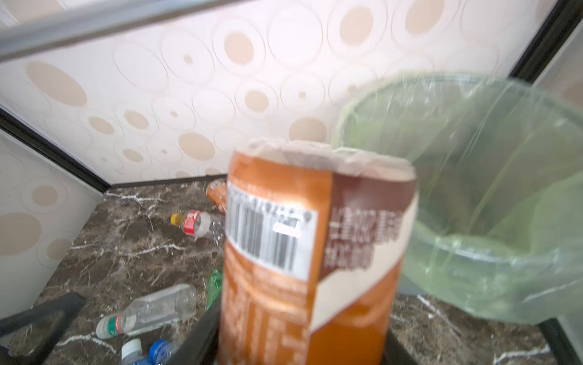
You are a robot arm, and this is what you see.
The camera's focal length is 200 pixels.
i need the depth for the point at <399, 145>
roughly 372 mm

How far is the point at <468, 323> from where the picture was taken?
roughly 357 mm

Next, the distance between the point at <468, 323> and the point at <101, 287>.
roughly 814 mm

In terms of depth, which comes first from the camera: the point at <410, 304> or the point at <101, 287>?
the point at <410, 304>

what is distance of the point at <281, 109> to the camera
roughly 507 mm

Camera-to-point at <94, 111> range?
roughly 529 mm

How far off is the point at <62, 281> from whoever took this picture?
roughly 549 mm

